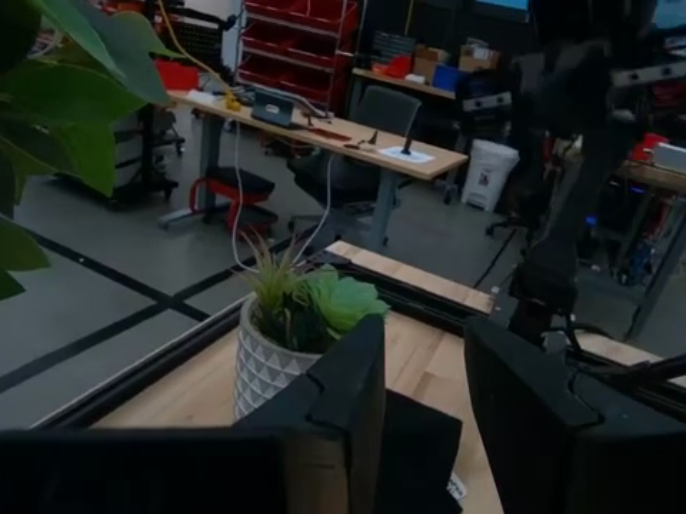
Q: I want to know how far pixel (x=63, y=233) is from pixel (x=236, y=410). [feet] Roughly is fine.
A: ~10 ft
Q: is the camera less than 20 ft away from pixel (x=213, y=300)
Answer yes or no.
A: yes
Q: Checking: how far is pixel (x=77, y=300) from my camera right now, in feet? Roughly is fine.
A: ~8 ft
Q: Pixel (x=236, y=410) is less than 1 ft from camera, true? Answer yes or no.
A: no
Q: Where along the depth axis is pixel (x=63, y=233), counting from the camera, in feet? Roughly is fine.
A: ~10 ft
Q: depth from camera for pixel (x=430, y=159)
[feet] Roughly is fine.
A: ~9 ft
